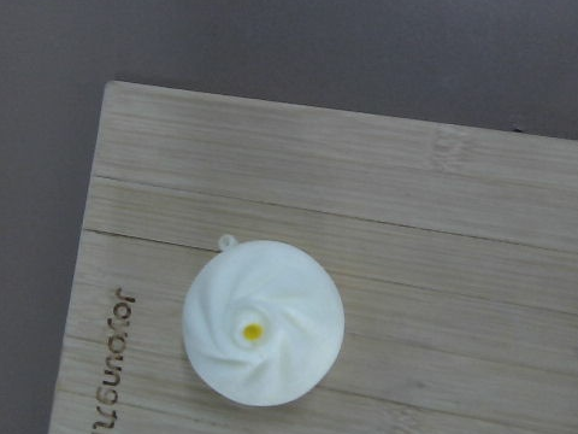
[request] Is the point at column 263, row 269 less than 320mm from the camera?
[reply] yes
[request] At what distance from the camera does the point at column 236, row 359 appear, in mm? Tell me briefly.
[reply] The distance from the camera to the point at column 236, row 359 is 188mm.
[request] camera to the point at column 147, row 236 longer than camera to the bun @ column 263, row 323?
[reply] yes
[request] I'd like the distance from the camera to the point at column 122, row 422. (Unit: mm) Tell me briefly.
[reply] Looking through the camera, the point at column 122, row 422 is about 229mm away.
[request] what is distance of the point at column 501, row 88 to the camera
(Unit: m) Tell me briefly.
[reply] Relative to the camera, the point at column 501, row 88 sits at a depth of 0.227m.
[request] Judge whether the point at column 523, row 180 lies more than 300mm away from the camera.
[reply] no
